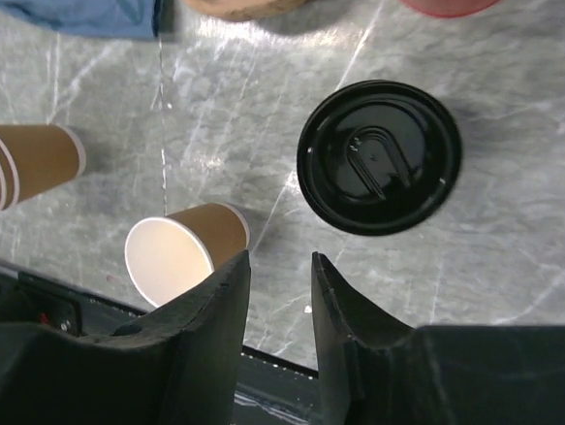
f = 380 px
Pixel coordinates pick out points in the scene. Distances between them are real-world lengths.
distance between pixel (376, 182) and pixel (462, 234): 124 mm
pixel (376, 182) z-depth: 229 mm
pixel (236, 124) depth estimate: 353 mm
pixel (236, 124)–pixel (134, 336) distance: 302 mm
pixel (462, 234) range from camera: 306 mm
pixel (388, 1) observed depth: 276 mm
